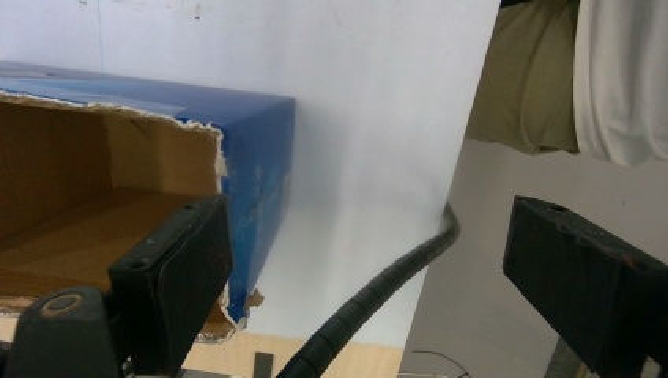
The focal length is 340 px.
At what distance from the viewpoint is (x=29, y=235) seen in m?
0.207

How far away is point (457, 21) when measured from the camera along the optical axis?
0.253 meters

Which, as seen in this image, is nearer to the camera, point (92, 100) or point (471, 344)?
point (92, 100)

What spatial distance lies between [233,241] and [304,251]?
0.588ft

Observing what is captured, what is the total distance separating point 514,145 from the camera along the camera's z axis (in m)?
0.401

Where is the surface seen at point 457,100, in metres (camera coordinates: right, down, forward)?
(0.098, -0.071, 0.271)

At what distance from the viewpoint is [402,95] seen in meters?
0.271

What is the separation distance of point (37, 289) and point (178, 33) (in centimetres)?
19.7

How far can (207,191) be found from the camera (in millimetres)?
299

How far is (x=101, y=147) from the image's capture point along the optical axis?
27.9cm

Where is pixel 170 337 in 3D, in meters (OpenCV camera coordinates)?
(-0.031, 0.029, 0.065)

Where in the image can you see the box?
[118,181]

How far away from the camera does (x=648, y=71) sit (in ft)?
1.005

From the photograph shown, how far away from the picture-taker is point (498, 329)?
1.090 metres

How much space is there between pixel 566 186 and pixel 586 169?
6.7 centimetres

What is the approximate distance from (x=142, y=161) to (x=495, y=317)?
1119 mm

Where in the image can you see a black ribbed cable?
(371,296)

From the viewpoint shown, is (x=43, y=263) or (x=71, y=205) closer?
(x=43, y=263)

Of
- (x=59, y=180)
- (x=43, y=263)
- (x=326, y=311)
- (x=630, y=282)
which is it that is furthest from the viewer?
(x=326, y=311)
